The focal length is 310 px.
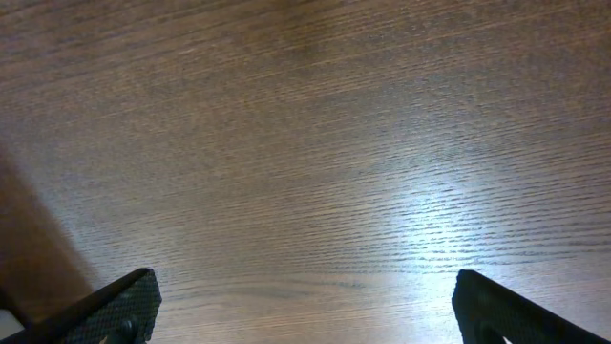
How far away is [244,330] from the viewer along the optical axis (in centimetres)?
23.3

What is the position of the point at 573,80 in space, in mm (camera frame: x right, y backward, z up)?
(128, -145, 43)

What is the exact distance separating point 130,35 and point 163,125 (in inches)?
1.73

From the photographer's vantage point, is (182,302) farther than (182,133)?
Yes

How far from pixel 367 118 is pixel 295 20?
0.057 m

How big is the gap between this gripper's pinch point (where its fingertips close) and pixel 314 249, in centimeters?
10.2

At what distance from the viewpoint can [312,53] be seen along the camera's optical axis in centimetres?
14.3

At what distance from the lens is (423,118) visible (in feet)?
0.510

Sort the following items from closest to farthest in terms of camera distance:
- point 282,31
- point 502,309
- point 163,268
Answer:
point 502,309, point 282,31, point 163,268

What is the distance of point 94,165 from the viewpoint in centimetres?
17.3

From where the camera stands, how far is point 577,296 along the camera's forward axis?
0.680 feet

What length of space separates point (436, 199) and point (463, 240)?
1.45 inches

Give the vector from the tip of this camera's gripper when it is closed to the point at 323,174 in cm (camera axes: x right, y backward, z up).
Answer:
(1.1, -7.7, 3.3)

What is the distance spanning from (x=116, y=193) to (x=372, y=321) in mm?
192

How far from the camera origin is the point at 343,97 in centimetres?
15.2

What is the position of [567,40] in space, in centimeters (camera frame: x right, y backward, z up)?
(11.9, -13.7, 5.8)

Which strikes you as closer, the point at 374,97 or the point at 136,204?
the point at 374,97

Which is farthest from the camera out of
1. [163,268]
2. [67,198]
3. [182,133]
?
[163,268]

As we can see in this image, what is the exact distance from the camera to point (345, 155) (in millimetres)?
166

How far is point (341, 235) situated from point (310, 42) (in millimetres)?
111

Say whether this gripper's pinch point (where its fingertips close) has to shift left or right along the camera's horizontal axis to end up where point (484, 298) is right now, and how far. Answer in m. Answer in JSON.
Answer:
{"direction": "right", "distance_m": 0.047}

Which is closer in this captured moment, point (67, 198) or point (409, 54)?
point (409, 54)

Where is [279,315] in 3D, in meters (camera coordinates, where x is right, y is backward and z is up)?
(-0.017, -0.224, -0.105)

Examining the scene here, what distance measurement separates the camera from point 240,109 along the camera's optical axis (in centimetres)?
15.6

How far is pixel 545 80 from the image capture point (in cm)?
14.5

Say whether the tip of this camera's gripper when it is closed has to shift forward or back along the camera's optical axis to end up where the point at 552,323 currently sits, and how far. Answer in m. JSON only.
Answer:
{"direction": "back", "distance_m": 0.033}

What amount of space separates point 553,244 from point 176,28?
0.243 meters
